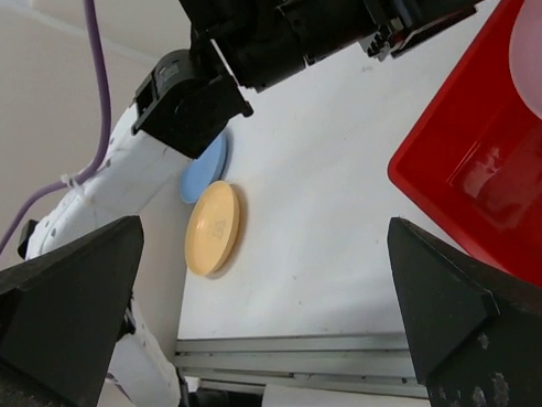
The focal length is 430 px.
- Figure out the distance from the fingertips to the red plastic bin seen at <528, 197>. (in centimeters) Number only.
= 35.7
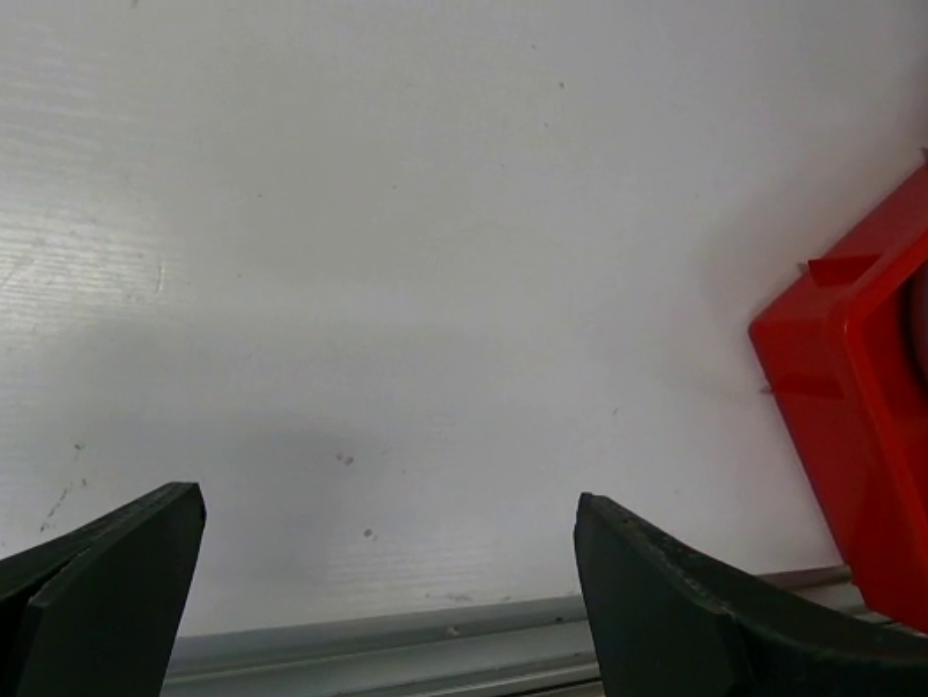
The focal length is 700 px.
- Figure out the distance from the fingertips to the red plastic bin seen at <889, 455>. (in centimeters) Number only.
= 36.5
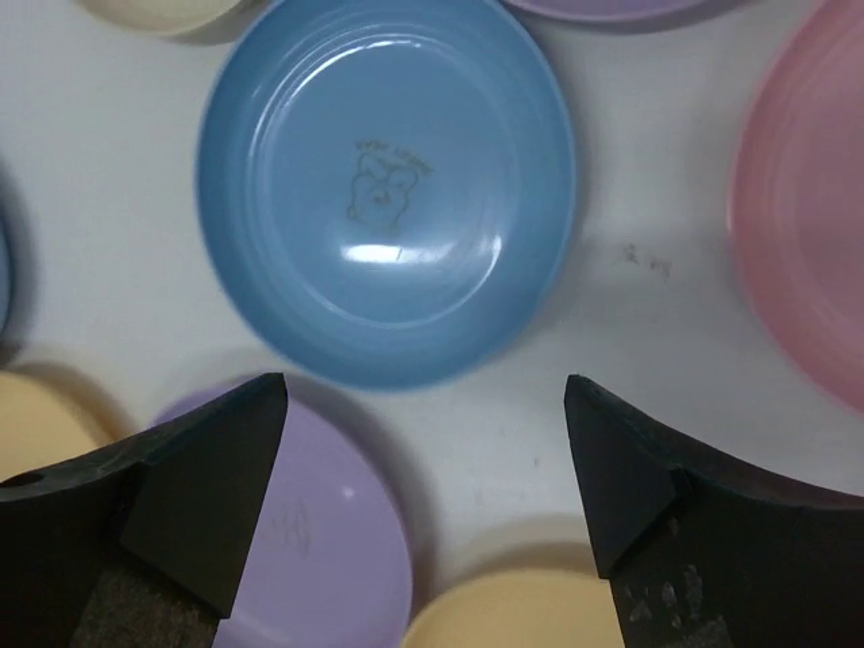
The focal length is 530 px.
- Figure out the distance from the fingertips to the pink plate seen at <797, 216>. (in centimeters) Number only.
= 18.4
